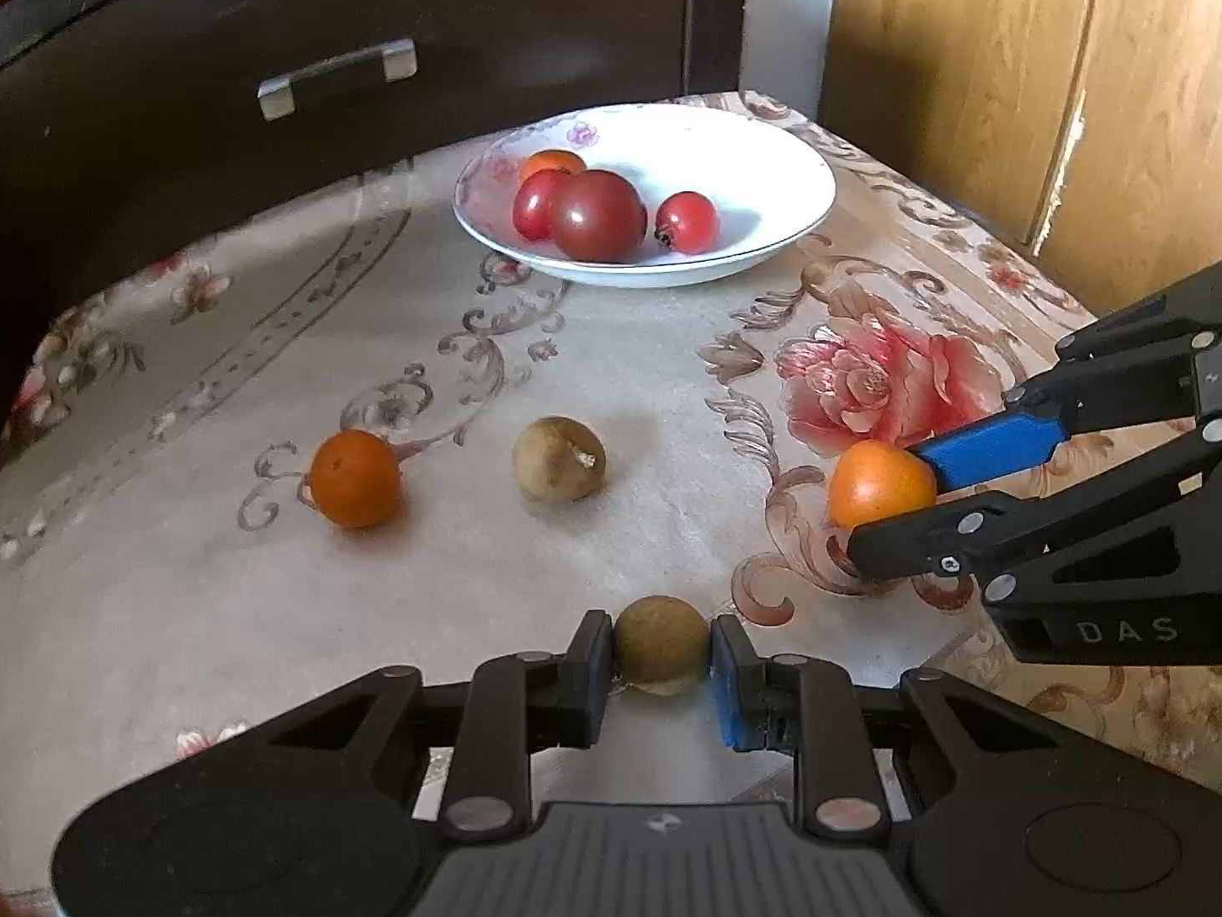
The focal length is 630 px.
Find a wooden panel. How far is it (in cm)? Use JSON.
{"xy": [1078, 65], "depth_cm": 46.6}
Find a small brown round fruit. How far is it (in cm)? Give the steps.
Position in the image: (661, 642)
Edges: (662, 595), (662, 696)
Size in the image = 696 - 595 = 101 px
Physical size ≈ 2.5 cm
Depth = focal length · physical size / size in the image = 630 · 2.5 / 101 = 15.6 cm
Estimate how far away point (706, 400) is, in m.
0.227
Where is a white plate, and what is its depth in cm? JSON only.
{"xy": [775, 176], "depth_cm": 30.1}
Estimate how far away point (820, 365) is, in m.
0.239
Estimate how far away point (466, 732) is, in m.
0.078
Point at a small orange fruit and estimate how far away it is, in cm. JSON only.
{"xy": [356, 479], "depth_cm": 17.7}
